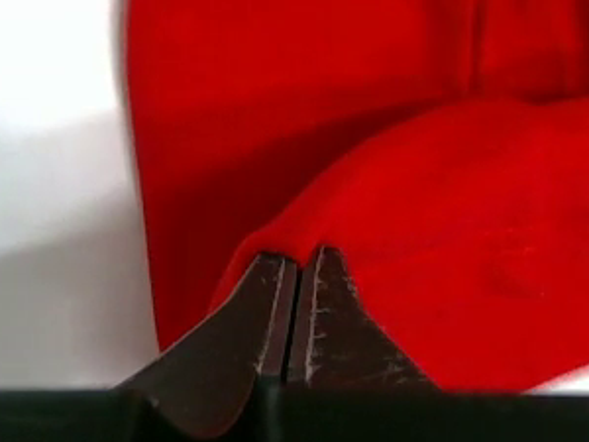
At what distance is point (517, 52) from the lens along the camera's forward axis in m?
0.259

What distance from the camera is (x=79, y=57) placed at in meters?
0.180

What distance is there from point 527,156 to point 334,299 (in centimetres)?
15.2

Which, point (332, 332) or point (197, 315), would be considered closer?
point (332, 332)

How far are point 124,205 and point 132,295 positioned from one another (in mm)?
25

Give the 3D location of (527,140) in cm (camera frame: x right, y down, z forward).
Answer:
(7.5, -2.6, 24.3)

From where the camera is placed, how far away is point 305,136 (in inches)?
8.72

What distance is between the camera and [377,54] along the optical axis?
0.747ft

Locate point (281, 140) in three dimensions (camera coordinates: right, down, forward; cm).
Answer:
(-0.3, -2.3, 21.7)

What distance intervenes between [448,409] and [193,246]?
0.180 metres

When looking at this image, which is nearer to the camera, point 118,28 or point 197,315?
point 118,28

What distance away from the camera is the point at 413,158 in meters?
0.228

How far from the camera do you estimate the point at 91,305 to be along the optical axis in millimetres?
202

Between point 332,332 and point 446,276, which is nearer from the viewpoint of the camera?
point 332,332

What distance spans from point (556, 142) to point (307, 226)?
97mm

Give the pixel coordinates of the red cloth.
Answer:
(505,228)

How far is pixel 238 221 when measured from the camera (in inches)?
8.50

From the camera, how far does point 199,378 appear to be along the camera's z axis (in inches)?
3.31
